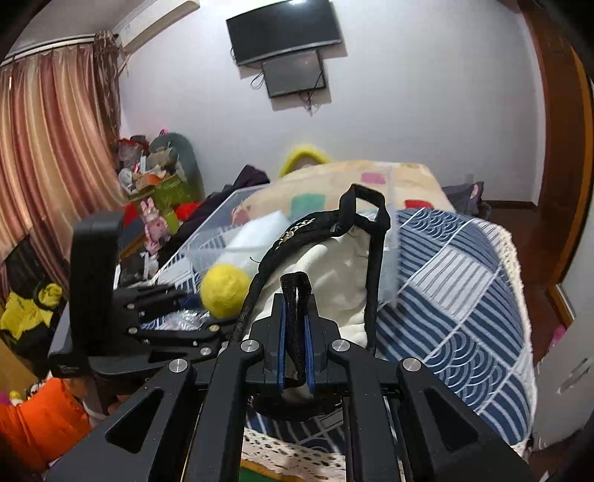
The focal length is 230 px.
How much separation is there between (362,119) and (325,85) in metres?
0.344

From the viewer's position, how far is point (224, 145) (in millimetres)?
1640

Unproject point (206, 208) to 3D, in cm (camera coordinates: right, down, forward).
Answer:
(-38.3, -17.4, 99.1)

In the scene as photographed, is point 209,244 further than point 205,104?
No

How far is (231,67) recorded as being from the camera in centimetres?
125.1

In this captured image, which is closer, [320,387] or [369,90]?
[320,387]

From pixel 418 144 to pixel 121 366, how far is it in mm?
1770

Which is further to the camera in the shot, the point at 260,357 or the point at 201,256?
the point at 201,256

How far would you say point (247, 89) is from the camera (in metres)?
1.347

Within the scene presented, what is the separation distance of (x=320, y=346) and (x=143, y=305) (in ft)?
0.535

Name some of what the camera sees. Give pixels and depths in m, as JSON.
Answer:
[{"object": "blue patterned bedspread", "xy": [456, 296], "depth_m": 0.177}, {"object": "ball", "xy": [224, 291], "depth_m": 0.175}]

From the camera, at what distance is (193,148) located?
5.557 feet

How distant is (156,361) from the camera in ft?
0.359

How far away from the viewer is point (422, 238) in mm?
253

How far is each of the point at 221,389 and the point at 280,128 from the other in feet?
5.540

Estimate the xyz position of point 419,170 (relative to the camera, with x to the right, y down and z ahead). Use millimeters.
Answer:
(500, -297, 758)

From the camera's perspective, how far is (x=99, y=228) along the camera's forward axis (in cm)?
8.4

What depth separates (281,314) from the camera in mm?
98
